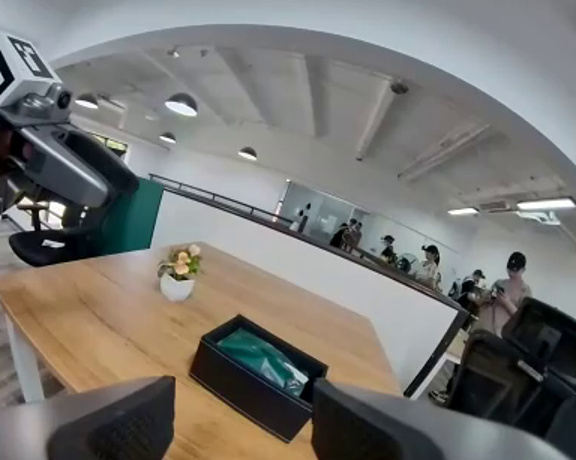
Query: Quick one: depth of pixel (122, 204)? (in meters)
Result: 1.372 meters.
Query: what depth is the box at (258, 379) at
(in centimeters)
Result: 28.1 centimeters.
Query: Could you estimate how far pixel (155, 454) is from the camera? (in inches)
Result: 1.6 inches.
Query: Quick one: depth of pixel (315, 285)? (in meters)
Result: 1.174 meters.
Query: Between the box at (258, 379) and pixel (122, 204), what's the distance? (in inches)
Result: 64.2 inches.
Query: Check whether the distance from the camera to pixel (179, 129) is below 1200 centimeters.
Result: Yes.
